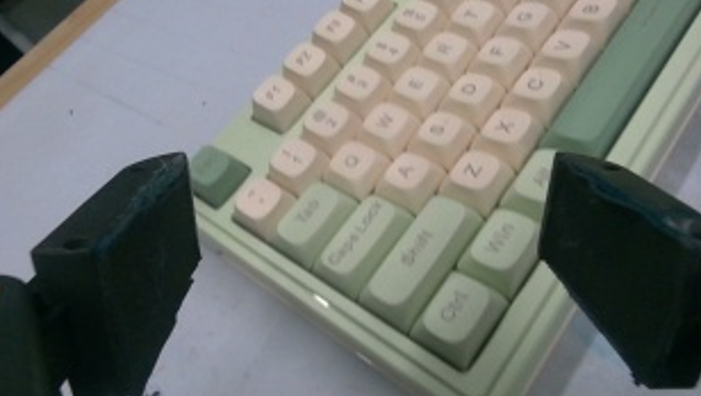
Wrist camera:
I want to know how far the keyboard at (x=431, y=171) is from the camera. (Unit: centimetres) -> 15.6 cm.
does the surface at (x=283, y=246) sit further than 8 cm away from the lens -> Yep.
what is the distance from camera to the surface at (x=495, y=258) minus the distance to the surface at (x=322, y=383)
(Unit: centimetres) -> -2.6 cm.
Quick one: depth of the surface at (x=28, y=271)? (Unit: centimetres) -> 23.7 cm.
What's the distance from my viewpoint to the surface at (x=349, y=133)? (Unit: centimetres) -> 17.6 cm.
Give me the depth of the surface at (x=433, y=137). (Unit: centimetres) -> 16.2 cm.
